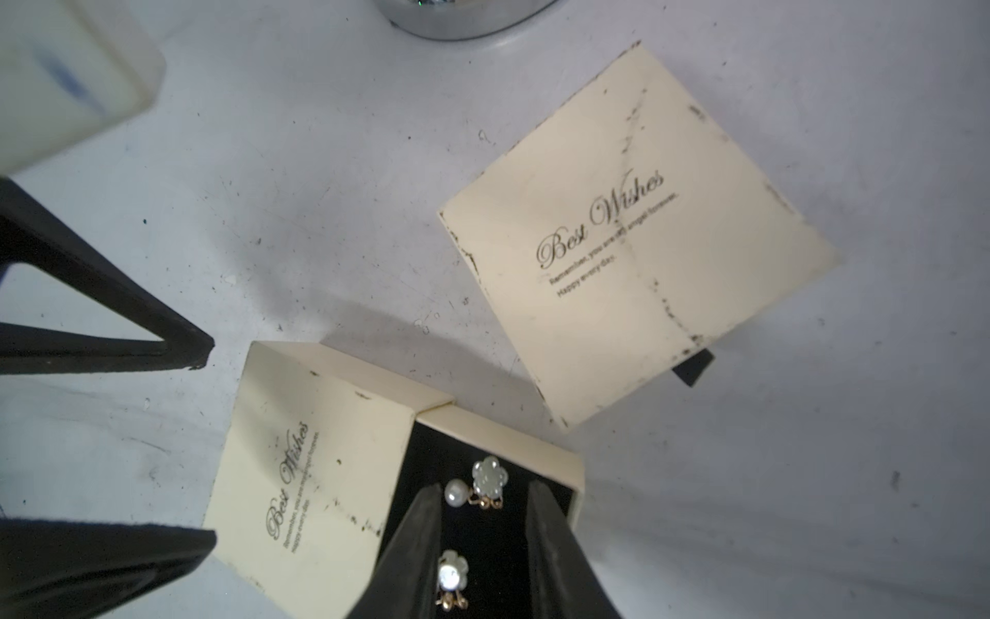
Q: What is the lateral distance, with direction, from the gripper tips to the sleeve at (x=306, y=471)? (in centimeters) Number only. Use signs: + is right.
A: -6.3
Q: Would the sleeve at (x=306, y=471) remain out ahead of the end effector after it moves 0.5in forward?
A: Yes.
